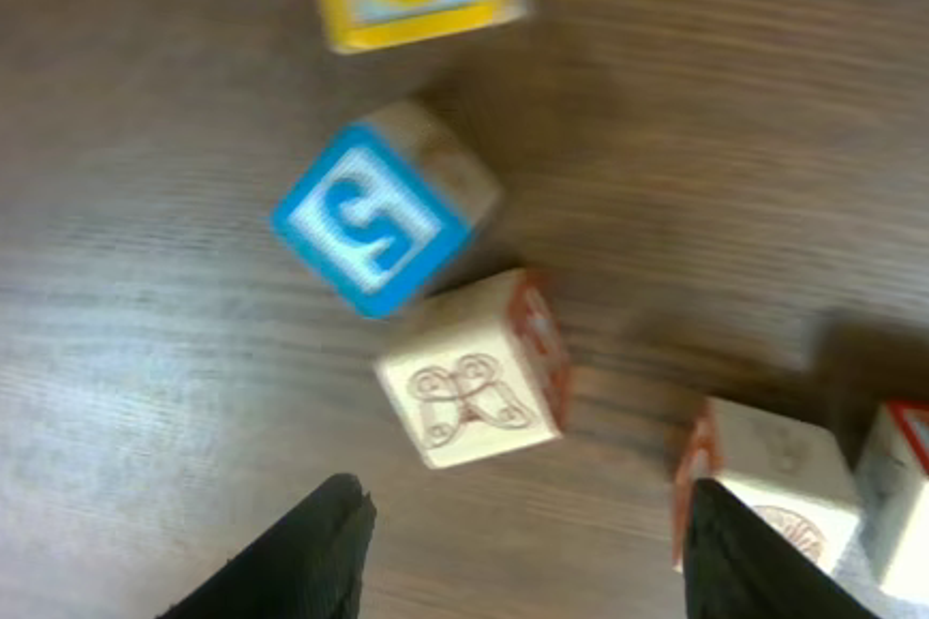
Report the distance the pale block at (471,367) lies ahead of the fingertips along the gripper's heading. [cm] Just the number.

4.8

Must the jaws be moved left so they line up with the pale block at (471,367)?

yes

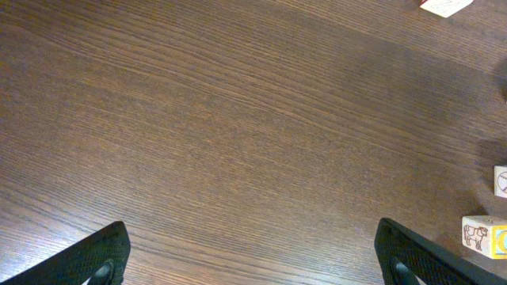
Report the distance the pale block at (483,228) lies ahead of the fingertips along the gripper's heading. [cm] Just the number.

10.8

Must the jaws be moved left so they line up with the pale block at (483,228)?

no

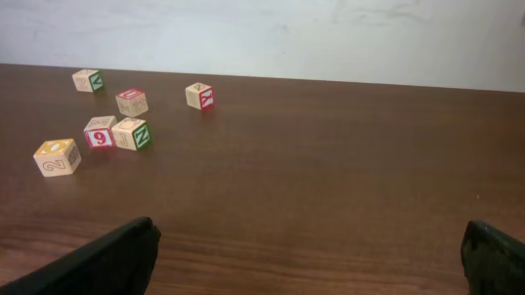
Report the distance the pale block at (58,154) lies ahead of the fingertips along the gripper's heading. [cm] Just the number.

22.7

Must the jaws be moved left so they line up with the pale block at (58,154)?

yes

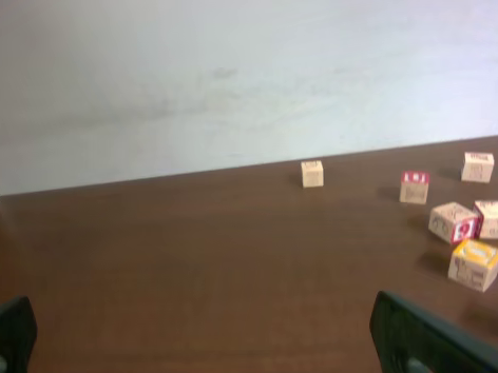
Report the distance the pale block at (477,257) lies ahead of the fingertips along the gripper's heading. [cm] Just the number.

17.8

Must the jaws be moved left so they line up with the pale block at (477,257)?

no

